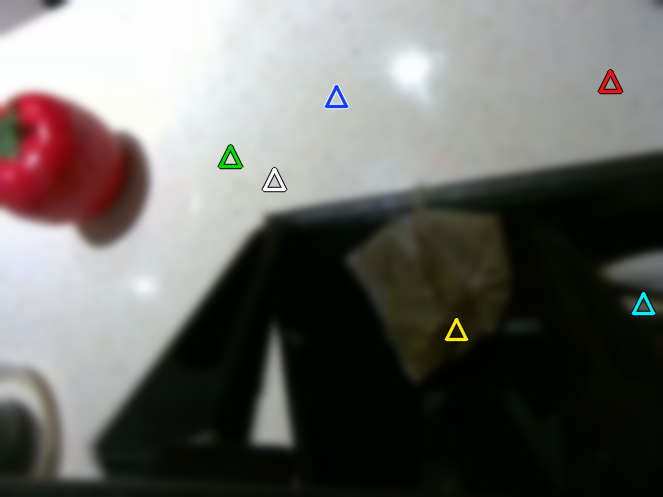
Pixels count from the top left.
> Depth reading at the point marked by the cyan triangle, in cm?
Around 12.2 cm.
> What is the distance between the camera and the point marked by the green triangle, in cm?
Around 27.2 cm.
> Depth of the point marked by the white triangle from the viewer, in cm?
Around 25.3 cm.
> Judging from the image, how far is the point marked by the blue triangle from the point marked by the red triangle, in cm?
Around 13.3 cm.
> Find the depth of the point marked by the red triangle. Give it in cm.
Around 18.6 cm.
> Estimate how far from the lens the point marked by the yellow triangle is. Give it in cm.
Around 10.8 cm.
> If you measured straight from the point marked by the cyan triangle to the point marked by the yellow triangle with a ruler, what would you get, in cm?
Around 6.1 cm.
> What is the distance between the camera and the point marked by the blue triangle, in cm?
Around 24.4 cm.
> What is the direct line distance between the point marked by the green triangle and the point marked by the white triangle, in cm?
Around 3.8 cm.
